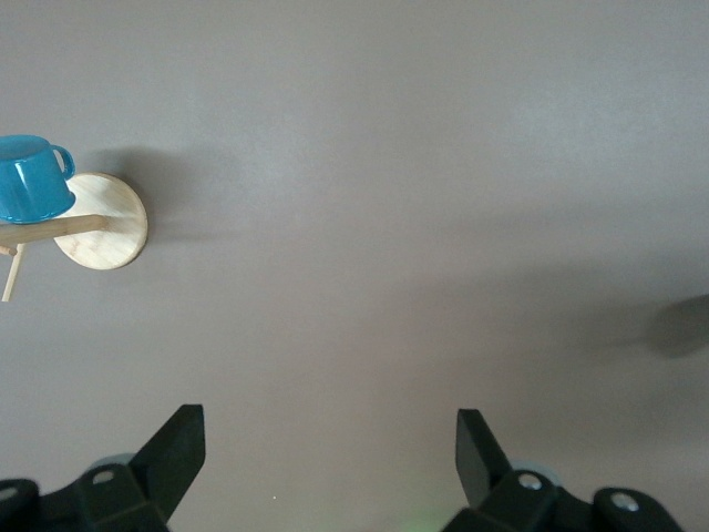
to point at the teal mug at pixel (31, 176) how must the gripper move in left right and up down
In cm, please. Reply in plain English. Don't guess: give can't see it if it isn't shown.

Translate 32.1 cm left and 13.3 cm up.

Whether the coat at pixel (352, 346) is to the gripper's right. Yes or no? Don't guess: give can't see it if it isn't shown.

can't see it

